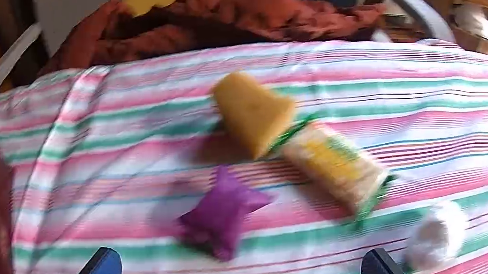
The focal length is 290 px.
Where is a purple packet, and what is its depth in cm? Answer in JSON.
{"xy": [212, 223], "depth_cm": 21.9}
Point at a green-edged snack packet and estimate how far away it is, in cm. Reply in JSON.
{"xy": [345, 170], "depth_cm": 24.0}
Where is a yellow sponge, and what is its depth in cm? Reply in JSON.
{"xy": [256, 115], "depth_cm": 25.3}
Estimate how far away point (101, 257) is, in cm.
9.6
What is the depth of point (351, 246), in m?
0.217
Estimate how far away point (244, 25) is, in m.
0.467
